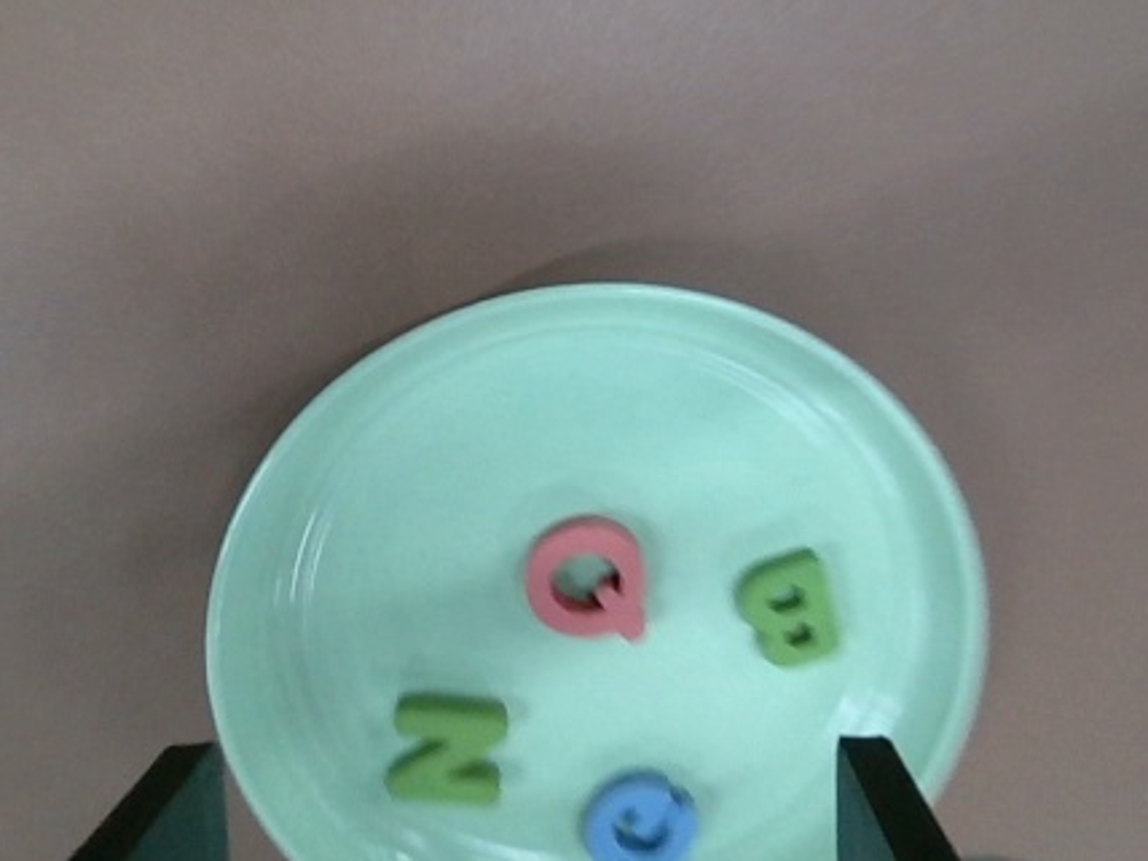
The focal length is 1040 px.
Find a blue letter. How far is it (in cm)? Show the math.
Pixel: (637, 822)
Opposite edges: (596, 795), (685, 859)
Size in pixels = sqrt((685 - 596)^2 + (859 - 795)^2) = 110 px
Physical size ≈ 3.2 cm
Distance = focal length * physical size / size in pixels = 1040 * 3.2 / 110 = 30.3 cm
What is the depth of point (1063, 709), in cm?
30.7
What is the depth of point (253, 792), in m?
0.27
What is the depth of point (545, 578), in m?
0.27
